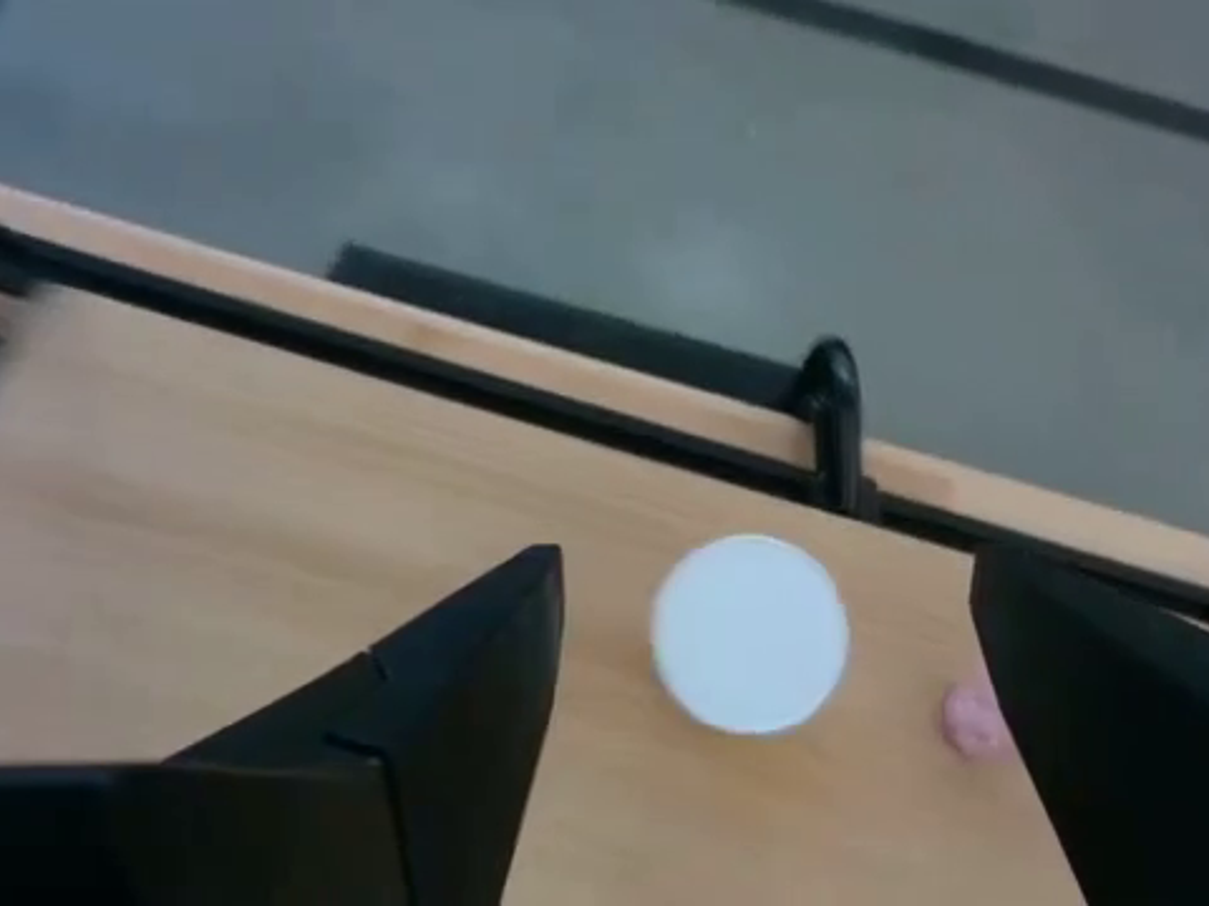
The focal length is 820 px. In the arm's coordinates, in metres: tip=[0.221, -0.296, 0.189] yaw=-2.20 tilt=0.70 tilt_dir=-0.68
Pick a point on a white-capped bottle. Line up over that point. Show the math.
White-capped bottle: at (754, 632)
Going straight down, the gripper lands at: (739, 654)
Offset right in the image ≈ 0.003 m
Offset up in the image ≈ 0.005 m
Image right, in the arm's axes = (cos(yaw), sin(yaw)) = (cos(-2.20), sin(-2.20)) = (-0.589, -0.808)
Image up, in the arm's axes = (-sin(yaw), cos(yaw)) = (0.808, -0.589)
Move = offset right × image right + offset up × image up = 0.003 × (-0.589, -0.808) + 0.005 × (0.808, -0.589) = (0.002, -0.005) m
New position = tip + move = (0.221, -0.296) + (0.002, -0.005) = (0.223, -0.301) m
Length of the move = √(0.002² + (-0.005)²) = 0.005 m
Lined up to begin with (within 0.02 m)? 0.005 < 0.02, so yes
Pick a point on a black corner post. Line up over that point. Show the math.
Black corner post: at (829, 401)
Going straight down, the gripper lands at: (739, 654)
Offset right in the image ≈ 0.039 m
Offset up in the image ≈ 0.096 m
Image right, in the arm's axes = (cos(yaw), sin(yaw)) = (cos(-2.20), sin(-2.20)) = (-0.589, -0.808)
Image up, in the arm's axes = (-sin(yaw), cos(yaw)) = (0.808, -0.589)
Move = offset right × image right + offset up × image up = 0.039 × (-0.589, -0.808) + 0.096 × (0.808, -0.589) = (0.055, -0.088) m
New position = tip + move = (0.221, -0.296) + (0.055, -0.088) = (0.276, -0.384) m
Length of the move = √(0.055² + (-0.088)²) = 0.104 m
Lined up to begin with (within 0.02 m)? 0.104 ≥ 0.02, so no
